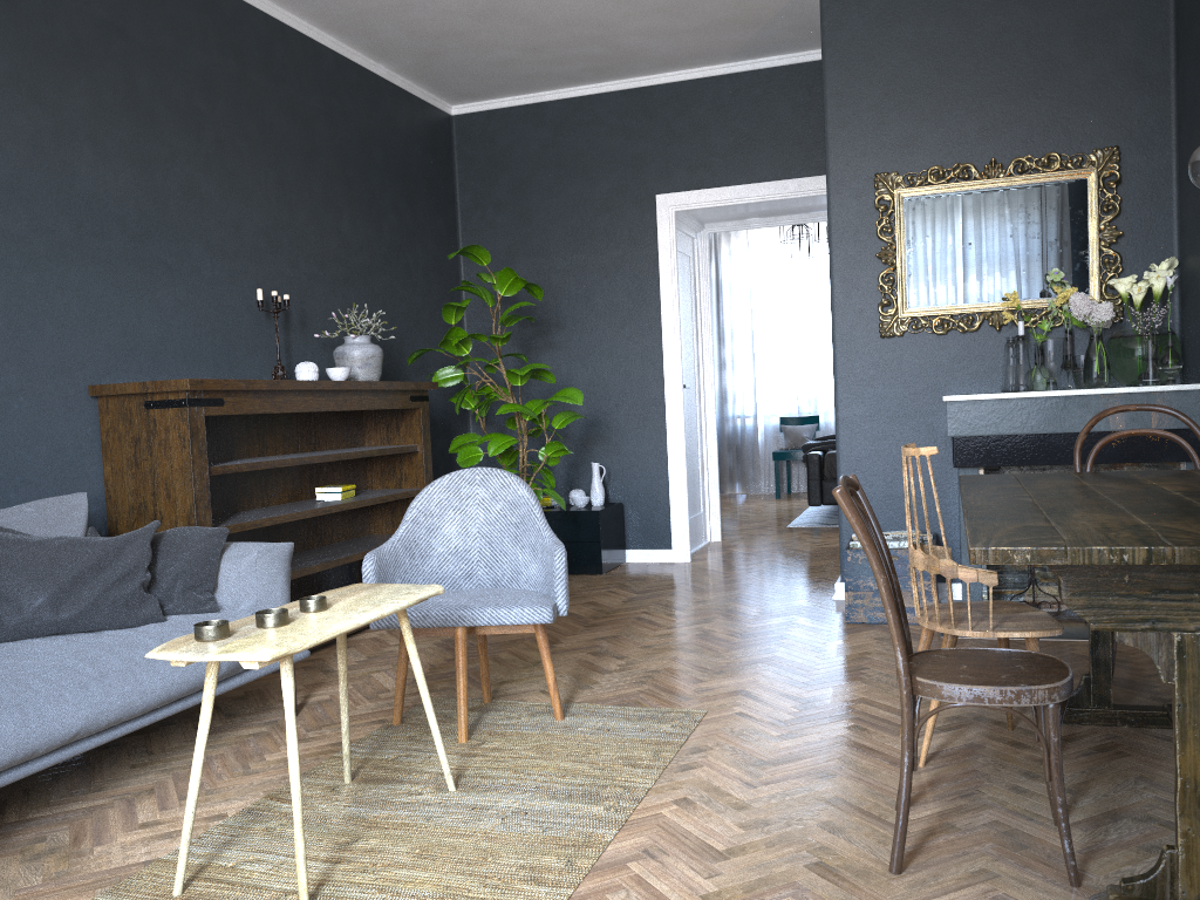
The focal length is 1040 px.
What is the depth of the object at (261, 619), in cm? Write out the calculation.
Edges: (194, 634), (327, 603)
Physical size ~ 30.9 cm
Apparent size = sqrt((327 - 194)**2 + (634 - 603)**2) = 137 px
Depth = focal length * physical size / apparent size = 1040 * 30.9 / 137 = 234.6 cm
